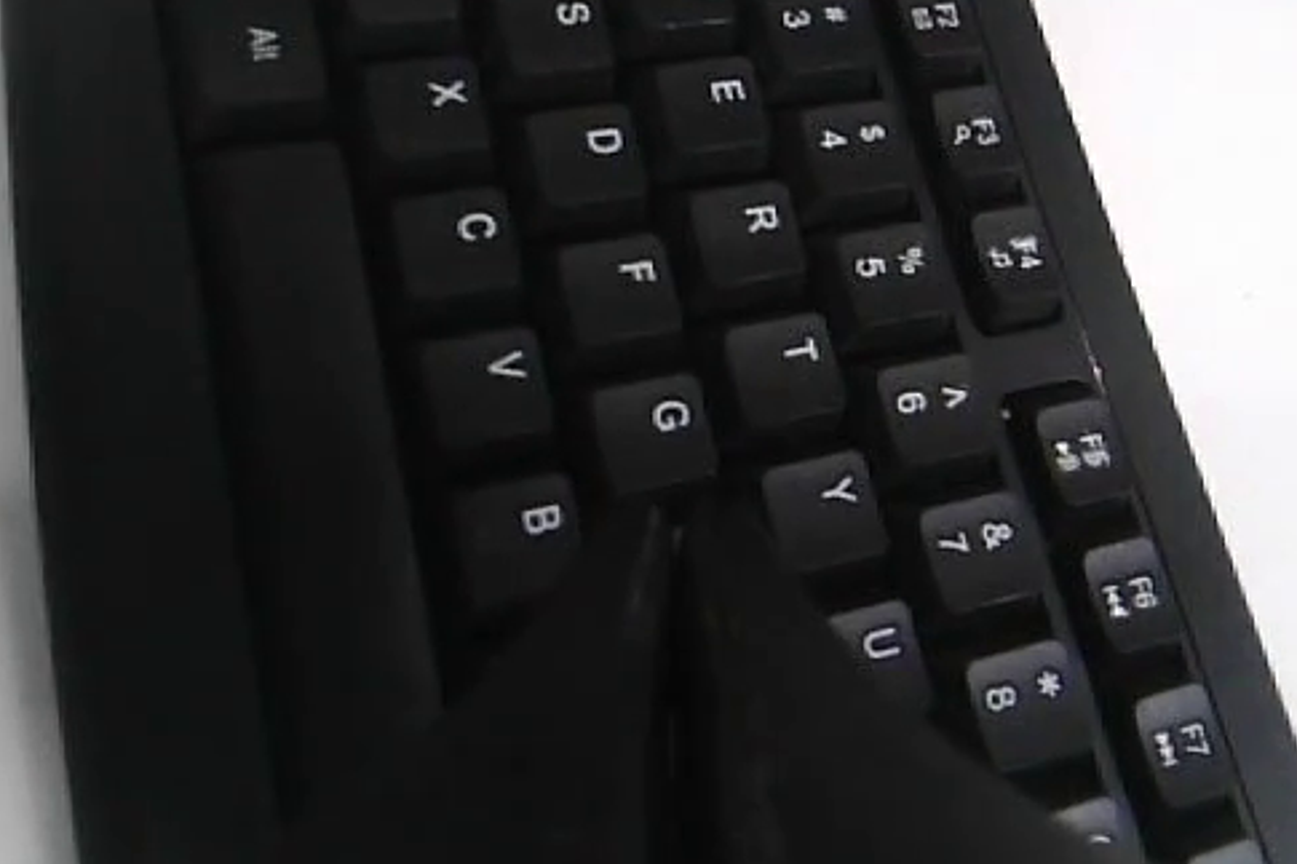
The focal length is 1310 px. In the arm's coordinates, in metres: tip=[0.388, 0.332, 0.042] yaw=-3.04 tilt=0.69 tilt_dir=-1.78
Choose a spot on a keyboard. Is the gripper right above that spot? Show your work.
Keyboard: pixel (538, 124)
Where the gripper would land: (588, 674)
Gap right in the image ~ -0.009 m
Gap up in the image ~ 0.069 m
Image right, in the arm's axes = (cos(yaw), sin(yaw)) = (cos(-3.04), sin(-3.04)) = (-0.995, -0.101)
Image up, in the arm's axes = (-sin(yaw), cos(yaw)) = (0.101, -0.995)
Move = gap right * image right + gap up * image up = -0.009 * (-0.995, -0.101) + 0.069 * (0.101, -0.995) = (0.016, -0.068) m
New position = tip + move = (0.388, 0.332) + (0.016, -0.068) = (0.404, 0.264) m
Distance to move = sqrt(0.016**2 + (-0.068)**2) = 0.070 m
Lined up (within 0.02 m)? 0.070 >= 0.02, so no
